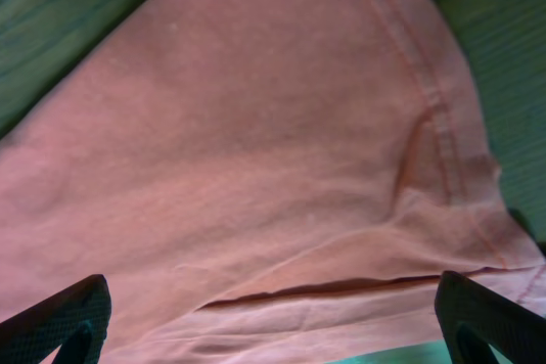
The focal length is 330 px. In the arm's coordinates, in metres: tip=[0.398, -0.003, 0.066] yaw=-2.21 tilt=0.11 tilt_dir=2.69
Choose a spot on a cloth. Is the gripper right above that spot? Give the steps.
Cloth: at (248, 169)
Spot straight below the gripper: (267, 169)
Offset right in the picture ≈ -0.010 m
Offset up in the picture ≈ 0.000 m
Picture right, in the arm's axes = (cos(yaw), sin(yaw)) = (cos(-2.21), sin(-2.21)) = (-0.597, -0.803)
Picture up, in the arm's axes = (-sin(yaw), cos(yaw)) = (0.803, -0.597)
Move = offset right · picture right + offset up · picture up = -0.010 · (-0.597, -0.803) + 0.000 · (0.803, -0.597) = (0.006, 0.008) m
New position = tip + move = (0.398, -0.003) + (0.006, 0.008) = (0.404, 0.005) m
Distance to move = √(0.006² + 0.008²) = 0.010 m
Lined up (within 0.02 m)? 0.010 < 0.02, so yes
